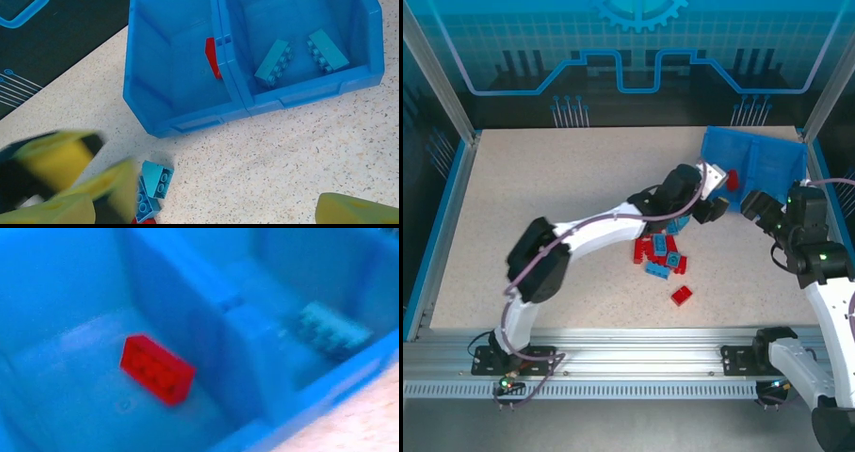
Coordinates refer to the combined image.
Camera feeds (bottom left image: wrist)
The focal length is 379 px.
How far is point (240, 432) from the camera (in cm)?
24.9
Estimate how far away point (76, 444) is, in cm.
29.3
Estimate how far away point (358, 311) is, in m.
0.35
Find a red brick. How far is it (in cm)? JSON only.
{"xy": [156, 368], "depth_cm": 31.2}
